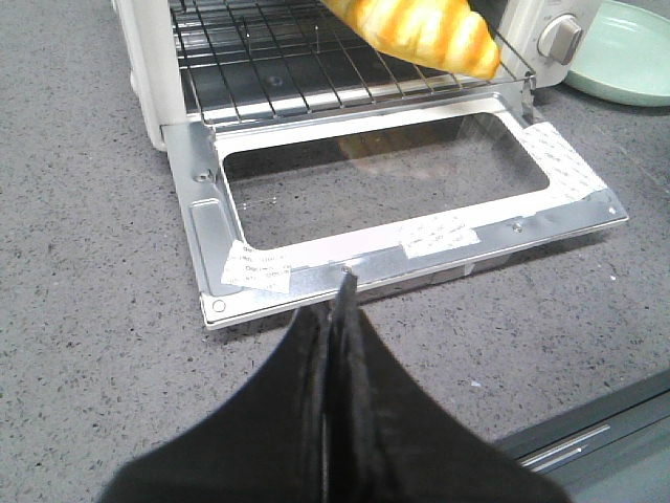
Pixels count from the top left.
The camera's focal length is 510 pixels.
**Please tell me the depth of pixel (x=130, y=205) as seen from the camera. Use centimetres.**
Somewhere near 36.4 cm.

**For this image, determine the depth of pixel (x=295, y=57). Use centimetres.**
Its depth is about 44.0 cm.

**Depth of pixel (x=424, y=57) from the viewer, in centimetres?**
The camera is 36.1 cm from pixel (x=424, y=57).

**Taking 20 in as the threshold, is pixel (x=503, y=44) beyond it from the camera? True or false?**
false

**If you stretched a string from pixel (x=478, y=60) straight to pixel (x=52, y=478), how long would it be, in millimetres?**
Around 351 mm.

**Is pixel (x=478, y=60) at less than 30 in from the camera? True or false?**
true

